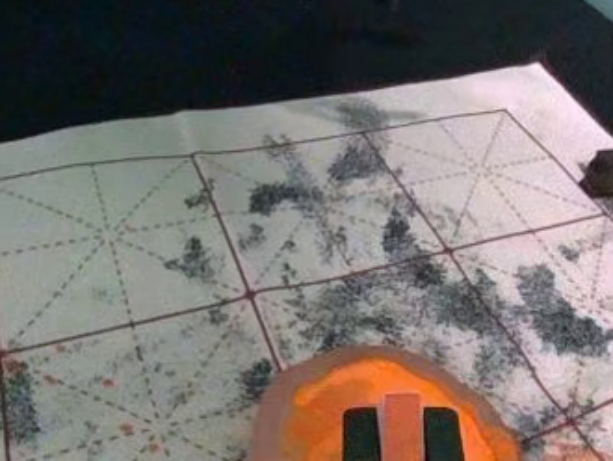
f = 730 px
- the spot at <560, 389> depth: 29.2 centimetres.
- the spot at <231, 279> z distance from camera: 32.1 centimetres.
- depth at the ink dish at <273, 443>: 25.2 centimetres.
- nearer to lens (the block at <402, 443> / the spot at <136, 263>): The block at <402, 443>.
